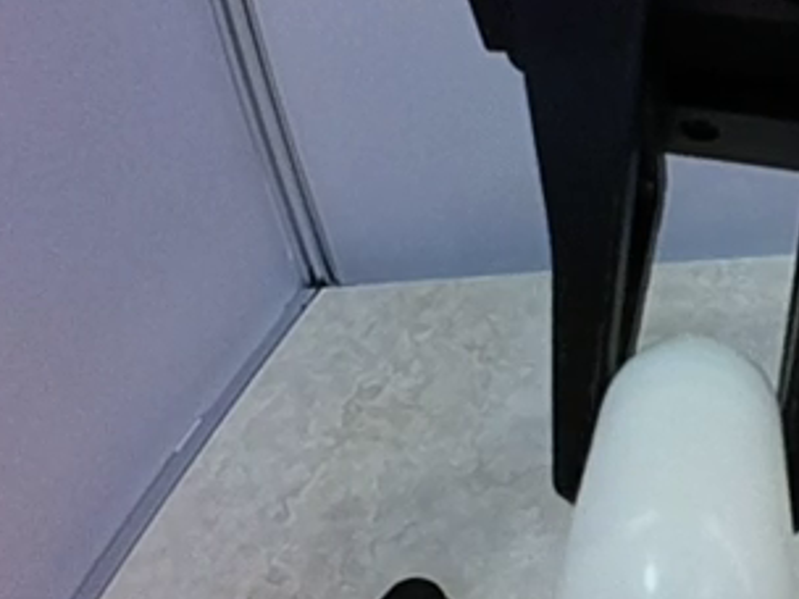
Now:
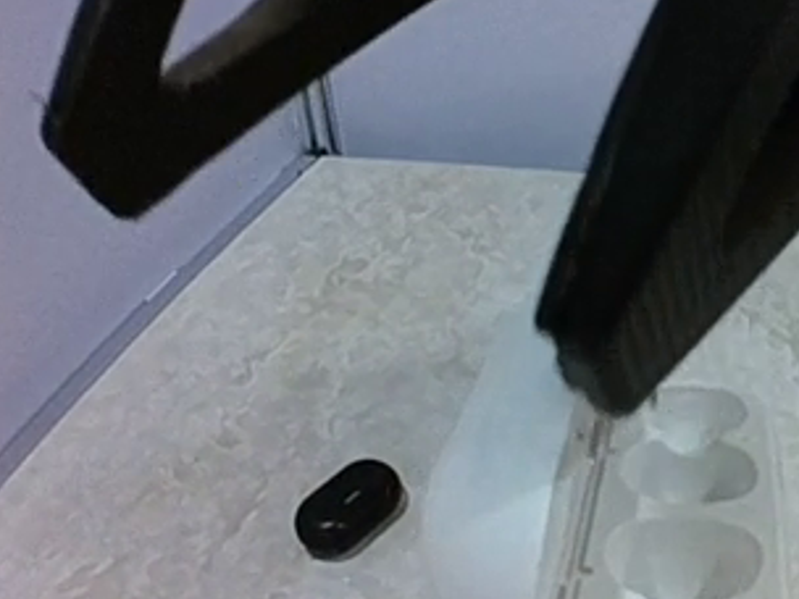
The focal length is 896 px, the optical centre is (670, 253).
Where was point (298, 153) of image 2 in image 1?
[298, 287]
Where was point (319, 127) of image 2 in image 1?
[314, 258]
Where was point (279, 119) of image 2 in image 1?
[275, 252]
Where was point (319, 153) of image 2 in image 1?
[318, 285]
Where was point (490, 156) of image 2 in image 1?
[482, 264]
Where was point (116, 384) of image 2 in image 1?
[162, 537]
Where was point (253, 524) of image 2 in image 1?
out of view
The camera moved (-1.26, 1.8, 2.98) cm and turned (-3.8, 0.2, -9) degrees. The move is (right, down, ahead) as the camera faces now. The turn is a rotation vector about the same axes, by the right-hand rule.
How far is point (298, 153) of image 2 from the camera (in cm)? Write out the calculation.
Match in image 1: (298, 287)
Lens distortion: too large to triangulate
Depth by eye ≈ 87.0 cm
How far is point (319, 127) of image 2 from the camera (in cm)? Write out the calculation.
Match in image 1: (314, 258)
Lens distortion: too large to triangulate
Depth by eye ≈ 89.4 cm
